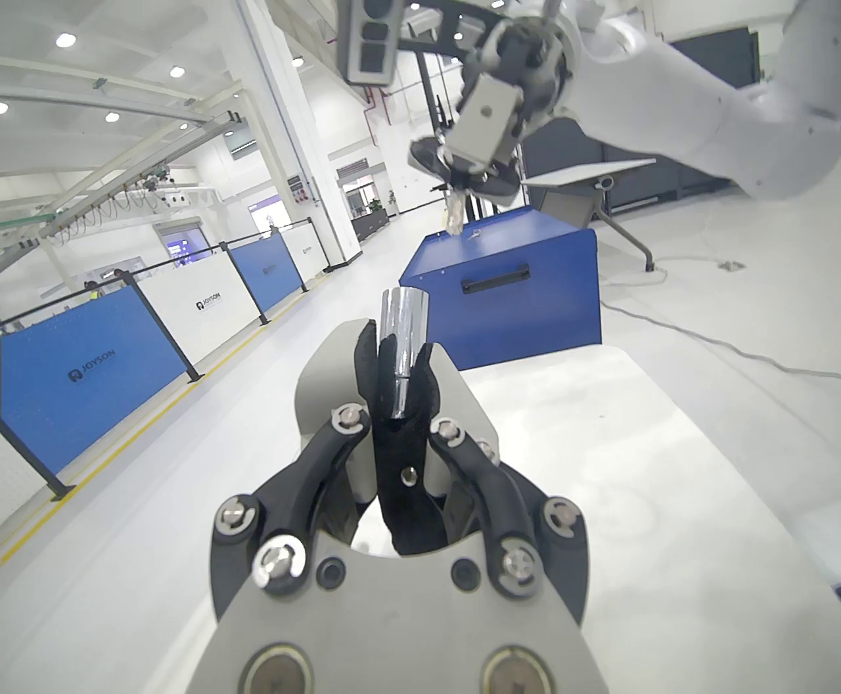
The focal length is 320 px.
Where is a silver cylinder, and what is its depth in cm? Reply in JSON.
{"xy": [404, 314], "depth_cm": 12.2}
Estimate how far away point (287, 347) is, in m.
3.206
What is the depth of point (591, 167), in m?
2.488
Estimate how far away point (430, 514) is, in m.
0.106
